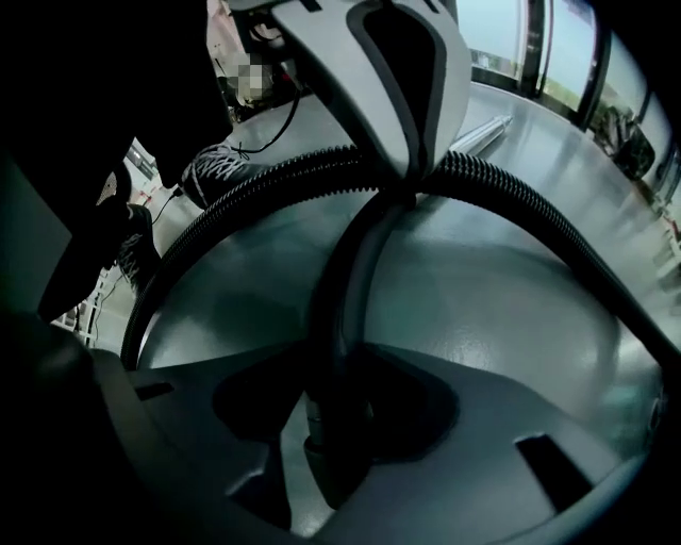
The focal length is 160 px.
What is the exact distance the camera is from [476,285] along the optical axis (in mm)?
120

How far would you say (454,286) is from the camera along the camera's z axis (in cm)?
12.4

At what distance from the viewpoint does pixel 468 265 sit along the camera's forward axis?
0.125 meters

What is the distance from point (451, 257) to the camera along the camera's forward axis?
5.15 inches

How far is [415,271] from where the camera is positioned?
0.134 meters

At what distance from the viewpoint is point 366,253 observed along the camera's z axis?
0.445 feet
